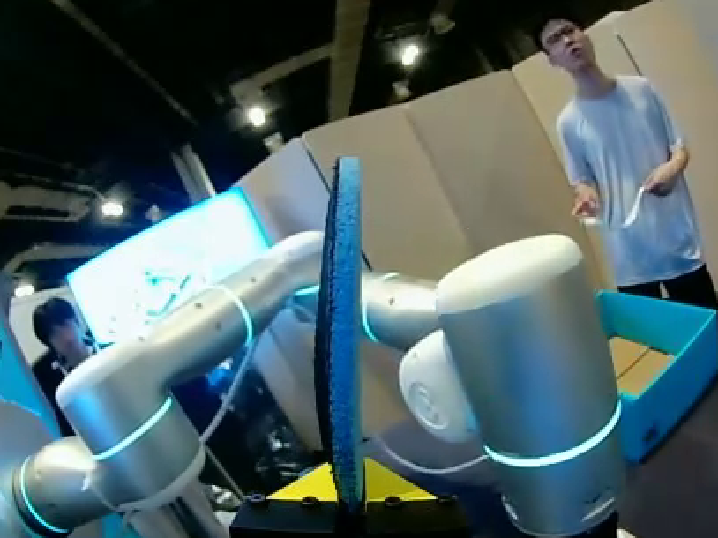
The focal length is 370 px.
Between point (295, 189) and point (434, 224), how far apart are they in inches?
31.27

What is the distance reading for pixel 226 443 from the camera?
2058 mm

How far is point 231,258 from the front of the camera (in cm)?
187.1

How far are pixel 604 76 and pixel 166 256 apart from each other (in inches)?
79.83

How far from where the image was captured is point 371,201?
6.391 ft

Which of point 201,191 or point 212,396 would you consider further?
point 201,191

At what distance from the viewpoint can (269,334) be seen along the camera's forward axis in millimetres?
2065

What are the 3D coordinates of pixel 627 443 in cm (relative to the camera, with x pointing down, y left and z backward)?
(27.5, -46.3, -45.8)

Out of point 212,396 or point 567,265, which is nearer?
point 567,265

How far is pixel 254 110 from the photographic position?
4.582 metres

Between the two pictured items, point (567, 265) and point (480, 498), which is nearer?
point (567, 265)

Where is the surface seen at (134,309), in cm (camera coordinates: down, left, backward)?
(16.4, 110.0, -158.3)

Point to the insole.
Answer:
(343, 316)

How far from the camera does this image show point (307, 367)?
2053 mm

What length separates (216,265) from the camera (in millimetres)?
1821

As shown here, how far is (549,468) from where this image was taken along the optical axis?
0.168 metres

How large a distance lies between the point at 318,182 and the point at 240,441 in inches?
65.06

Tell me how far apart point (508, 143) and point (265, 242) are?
1597mm
